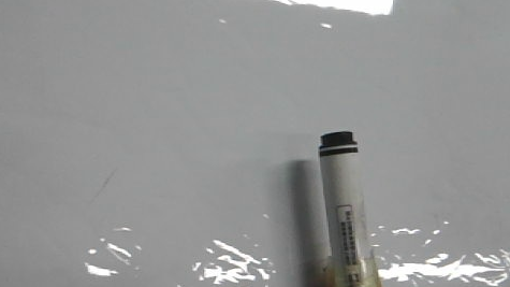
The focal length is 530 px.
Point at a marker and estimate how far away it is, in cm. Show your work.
Pixel: (349, 235)
Edge pixels: (330, 249), (368, 243)
Size in the image = sqrt((368 - 330)^2 + (249 - 243)^2) = 38 px
Real size: about 1.5 cm
Distance from the camera = focal length * real size / size in the image = 530 * 1.5 / 38 = 20.9 cm
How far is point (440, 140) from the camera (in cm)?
26.3
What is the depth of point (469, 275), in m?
0.27
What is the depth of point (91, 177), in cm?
20.8
